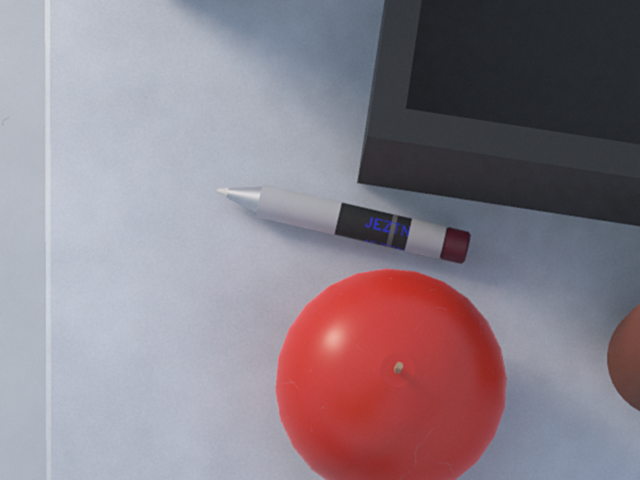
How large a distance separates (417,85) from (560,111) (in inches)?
2.18

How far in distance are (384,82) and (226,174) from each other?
9.5 centimetres

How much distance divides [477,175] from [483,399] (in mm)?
86

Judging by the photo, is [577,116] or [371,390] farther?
[577,116]

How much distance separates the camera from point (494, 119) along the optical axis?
33.58 inches

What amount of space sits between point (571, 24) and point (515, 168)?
0.096 meters

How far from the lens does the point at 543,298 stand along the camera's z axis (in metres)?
0.843

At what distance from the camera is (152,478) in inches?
32.52

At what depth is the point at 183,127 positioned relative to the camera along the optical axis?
852 mm

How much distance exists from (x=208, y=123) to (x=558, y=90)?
0.134m

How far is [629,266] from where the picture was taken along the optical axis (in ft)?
2.778

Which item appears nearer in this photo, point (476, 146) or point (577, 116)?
point (476, 146)

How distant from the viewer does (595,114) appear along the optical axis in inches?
33.64

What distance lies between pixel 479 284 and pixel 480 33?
0.319ft

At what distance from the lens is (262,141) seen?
85.2cm

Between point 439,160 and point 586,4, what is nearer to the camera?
point 439,160

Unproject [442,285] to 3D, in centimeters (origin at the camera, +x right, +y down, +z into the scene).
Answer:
(4.3, 1.6, 78.7)

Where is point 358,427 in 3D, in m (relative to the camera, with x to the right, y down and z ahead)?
(0.013, 0.064, 0.761)

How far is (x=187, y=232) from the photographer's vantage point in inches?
33.23

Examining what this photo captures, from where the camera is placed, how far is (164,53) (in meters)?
0.857

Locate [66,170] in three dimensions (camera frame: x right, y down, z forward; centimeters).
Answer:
(-9.6, -2.6, 84.7)
